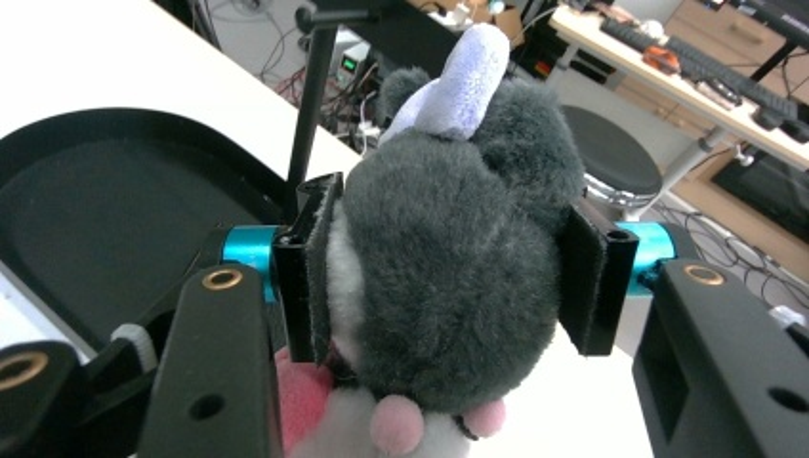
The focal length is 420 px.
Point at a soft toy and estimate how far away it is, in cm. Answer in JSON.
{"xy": [453, 205], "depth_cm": 8.8}
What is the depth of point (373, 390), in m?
0.095
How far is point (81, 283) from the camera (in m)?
0.235
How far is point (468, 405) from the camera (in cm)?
9.3
